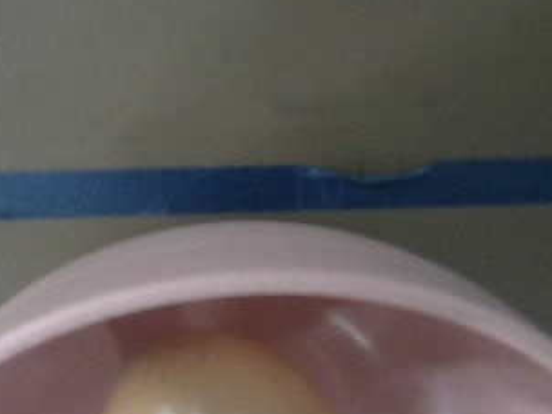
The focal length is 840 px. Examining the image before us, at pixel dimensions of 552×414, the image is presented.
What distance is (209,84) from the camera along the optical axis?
149mm

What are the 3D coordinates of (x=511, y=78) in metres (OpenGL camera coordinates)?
(0.041, 0.023, -0.157)

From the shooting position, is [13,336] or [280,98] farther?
[280,98]

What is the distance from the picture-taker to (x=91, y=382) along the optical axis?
16.0cm

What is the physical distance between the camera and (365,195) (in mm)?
163

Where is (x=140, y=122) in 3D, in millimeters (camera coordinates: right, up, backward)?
(-24, 15, -150)

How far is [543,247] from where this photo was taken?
173 millimetres

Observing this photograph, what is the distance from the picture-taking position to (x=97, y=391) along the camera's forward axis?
16.2 cm

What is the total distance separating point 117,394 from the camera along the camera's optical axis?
14.3 cm

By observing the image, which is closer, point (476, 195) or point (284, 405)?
point (284, 405)

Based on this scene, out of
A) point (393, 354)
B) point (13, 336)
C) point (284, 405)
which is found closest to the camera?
point (13, 336)

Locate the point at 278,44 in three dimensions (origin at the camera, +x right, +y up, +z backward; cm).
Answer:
(0.0, 2.8, -14.8)

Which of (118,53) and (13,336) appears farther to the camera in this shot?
(118,53)

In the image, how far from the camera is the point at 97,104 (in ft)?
0.48

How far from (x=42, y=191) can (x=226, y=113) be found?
0.121ft

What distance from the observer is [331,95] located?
0.15 meters

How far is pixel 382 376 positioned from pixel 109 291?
79 mm

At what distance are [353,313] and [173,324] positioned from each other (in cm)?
3.4

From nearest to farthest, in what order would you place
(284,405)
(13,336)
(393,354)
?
(13,336)
(284,405)
(393,354)

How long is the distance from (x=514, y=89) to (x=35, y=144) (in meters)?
0.09

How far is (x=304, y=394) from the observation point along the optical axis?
14.4 centimetres

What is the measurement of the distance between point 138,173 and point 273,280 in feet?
0.18

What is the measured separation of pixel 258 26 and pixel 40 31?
0.123ft
